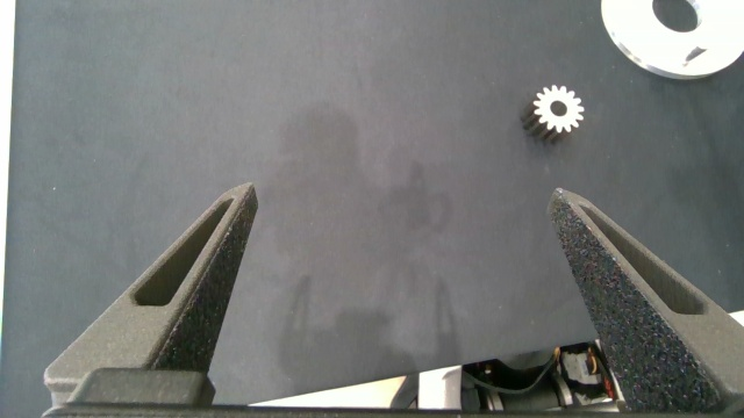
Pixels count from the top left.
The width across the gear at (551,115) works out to 0.036m.
